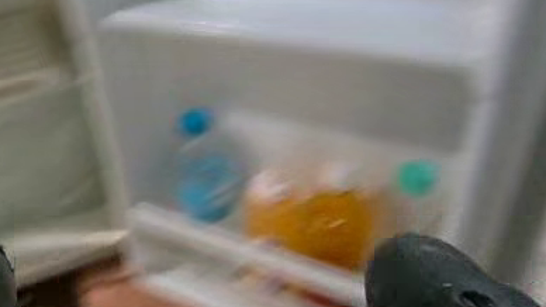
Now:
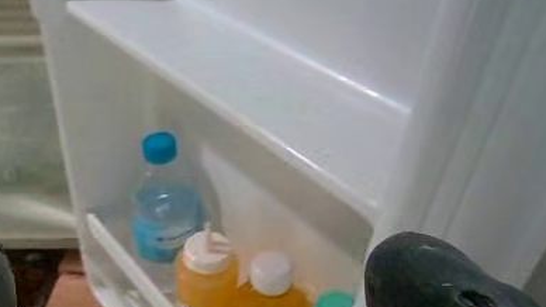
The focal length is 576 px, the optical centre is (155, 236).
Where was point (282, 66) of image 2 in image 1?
[332, 5]
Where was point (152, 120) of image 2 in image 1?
[180, 102]
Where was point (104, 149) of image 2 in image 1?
[145, 139]
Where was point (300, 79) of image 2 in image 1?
[353, 8]
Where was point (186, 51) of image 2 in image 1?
[247, 17]
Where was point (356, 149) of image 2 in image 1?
[433, 32]
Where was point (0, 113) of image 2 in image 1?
out of view
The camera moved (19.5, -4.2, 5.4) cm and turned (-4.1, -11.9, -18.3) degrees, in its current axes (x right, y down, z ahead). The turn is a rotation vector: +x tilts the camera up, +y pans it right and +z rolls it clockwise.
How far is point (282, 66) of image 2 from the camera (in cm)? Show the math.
Same point in image 1: (332, 5)
Lens distortion: small
Corrected for the turn = (332, 5) rotated by (4.1, 11.9, 18.3) degrees = (563, 26)
Shift in x = 563 - 282 = 281 px
Pixels from centre = 563 - 155 = 408 px
Depth = (focal length × move right - pixels from centre × move ahead) / shift = (576 × 19.5 - 408 × 5.4) / 281 = (11232 - 2203.2) / 281 = 9028.8 / 281 = 32.1 cm
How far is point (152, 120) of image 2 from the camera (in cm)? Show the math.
Same point in image 1: (180, 102)
Lens distortion: small
Corrected for the turn = (180, 102) rotated by (4.1, 11.9, 18.3) degrees = (353, 87)
Shift in x = 353 - 152 = 201 px
Pixels from centre = 353 - 155 = 198 px
Depth = (focal length × move right - pixels from centre × move ahead) / shift = (576 × 19.5 - 198 × 5.4) / 201 = (11232 - 1069.2) / 201 = 10162.8 / 201 = 50.6 cm
